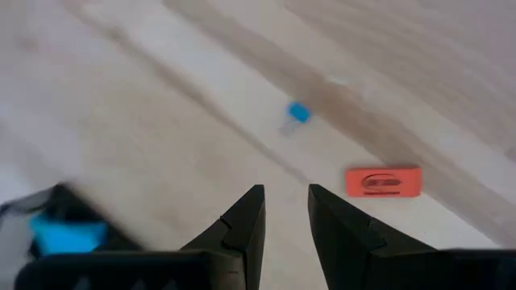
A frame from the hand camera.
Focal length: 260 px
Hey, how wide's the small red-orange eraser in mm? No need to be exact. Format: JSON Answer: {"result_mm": 21}
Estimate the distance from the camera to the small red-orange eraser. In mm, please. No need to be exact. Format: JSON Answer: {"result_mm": 181}
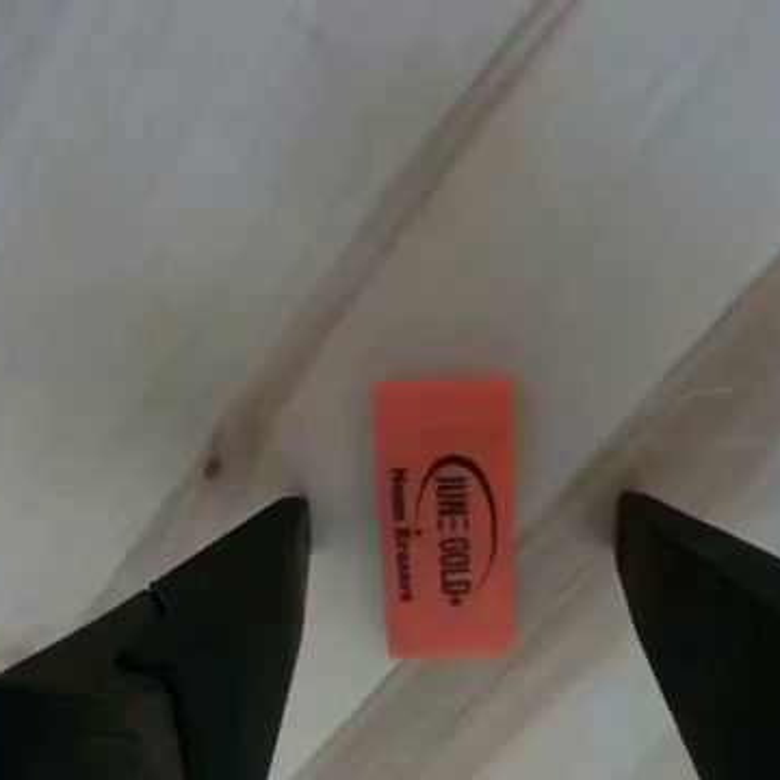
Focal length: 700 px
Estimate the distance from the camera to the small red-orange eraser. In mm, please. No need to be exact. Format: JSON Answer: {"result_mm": 98}
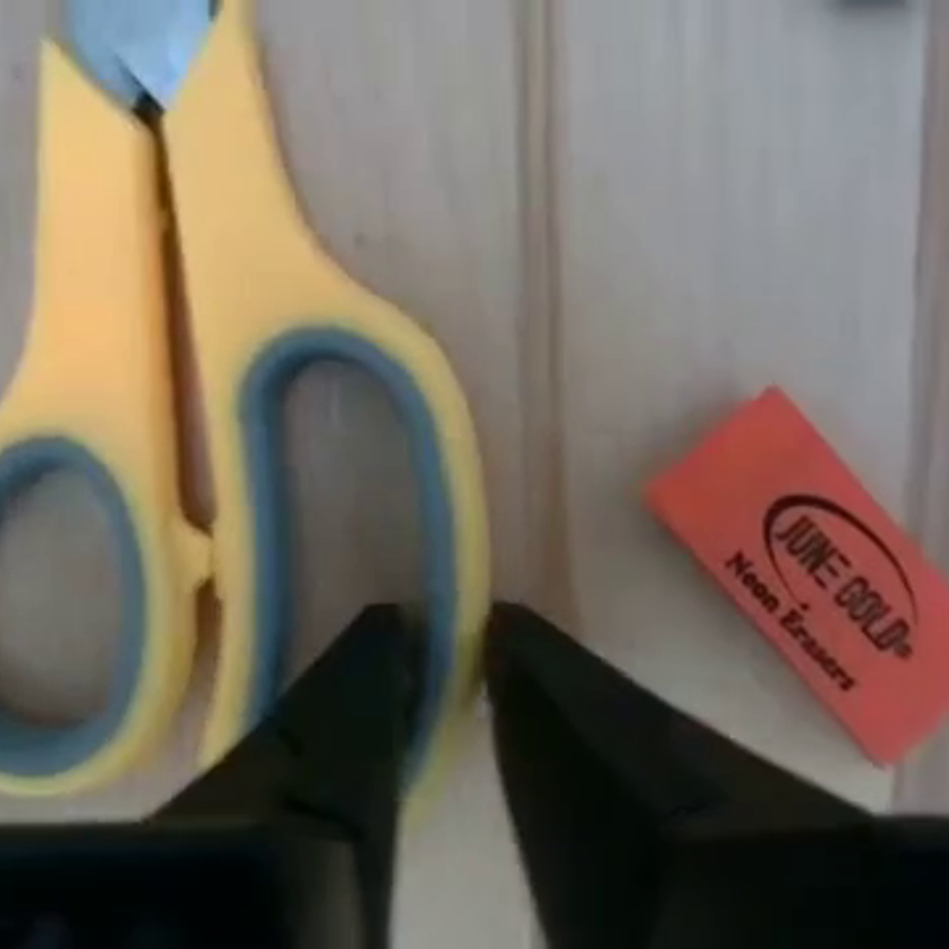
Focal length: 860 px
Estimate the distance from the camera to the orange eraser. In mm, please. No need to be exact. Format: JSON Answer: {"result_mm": 99}
